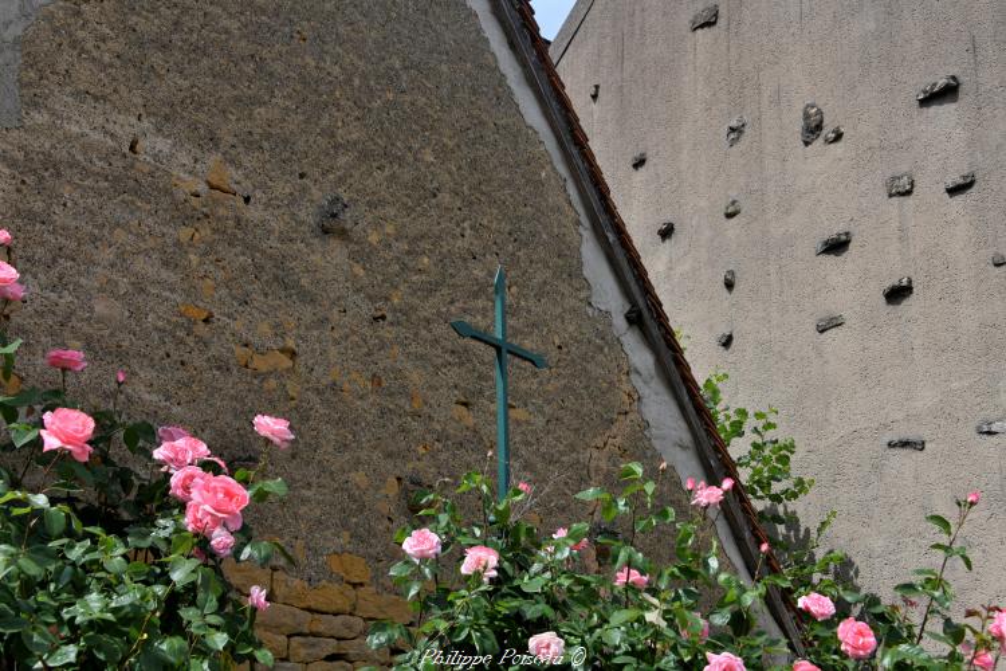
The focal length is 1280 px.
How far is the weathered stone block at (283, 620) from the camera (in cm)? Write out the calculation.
Edge pixels: (257, 614), (308, 627)
Actual size ≈ 15.1 cm
Size in the image = √((308 - 257)² + (627 - 614)²) = 53 px
Distance from the camera = focal length × actual size / size in the image = 1280 × 15.1 / 53 = 364.7 cm
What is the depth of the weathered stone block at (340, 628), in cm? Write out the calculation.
Edge pixels: (309, 625), (364, 628)
Actual size ≈ 16.4 cm
Size in the image = √((364 - 309)² + (628 - 625)²) = 55 px
Distance from the camera = focal length × actual size / size in the image = 1280 × 16.4 / 55 = 381.7 cm
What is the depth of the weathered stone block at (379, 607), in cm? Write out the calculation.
Edge pixels: (355, 605), (412, 612)
Actual size ≈ 17.8 cm
Size in the image = √((412 - 355)² + (612 - 605)²) = 57 px
Distance from the camera = focal length × actual size / size in the image = 1280 × 17.8 / 57 = 399.7 cm
